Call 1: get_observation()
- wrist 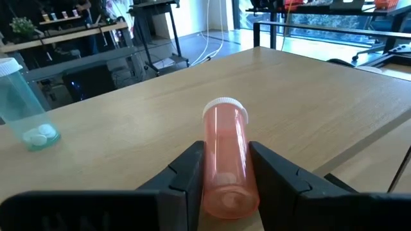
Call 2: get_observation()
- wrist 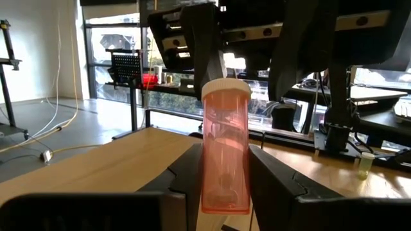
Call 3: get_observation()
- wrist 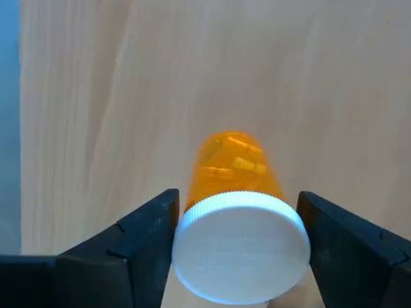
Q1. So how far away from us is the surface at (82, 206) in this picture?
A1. ~216 millimeters

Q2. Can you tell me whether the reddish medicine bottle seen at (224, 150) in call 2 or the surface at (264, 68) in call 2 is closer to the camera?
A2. the reddish medicine bottle seen at (224, 150) in call 2

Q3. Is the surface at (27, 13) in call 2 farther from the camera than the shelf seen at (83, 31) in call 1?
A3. yep

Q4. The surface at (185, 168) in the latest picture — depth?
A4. ~197 millimeters

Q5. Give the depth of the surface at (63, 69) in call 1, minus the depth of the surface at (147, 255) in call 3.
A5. 1996 millimeters

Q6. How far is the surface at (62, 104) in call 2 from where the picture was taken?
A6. ~4332 millimeters

